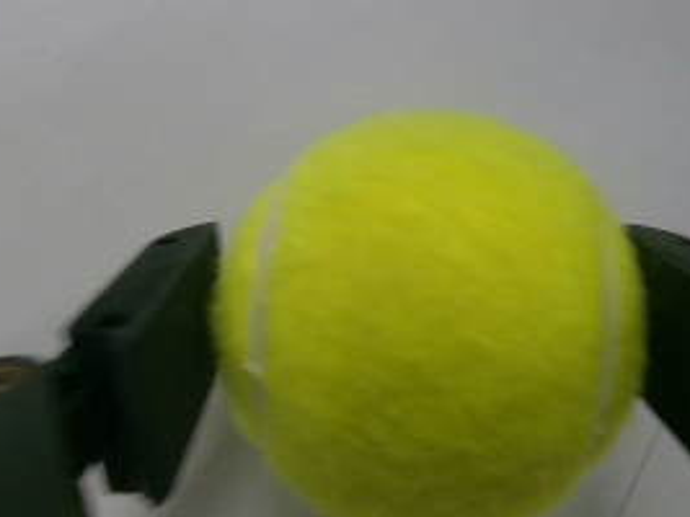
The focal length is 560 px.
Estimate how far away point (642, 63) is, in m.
0.168
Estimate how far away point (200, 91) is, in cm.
14.0
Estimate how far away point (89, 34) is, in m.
0.141
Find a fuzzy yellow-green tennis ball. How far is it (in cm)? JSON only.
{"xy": [430, 321], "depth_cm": 7.7}
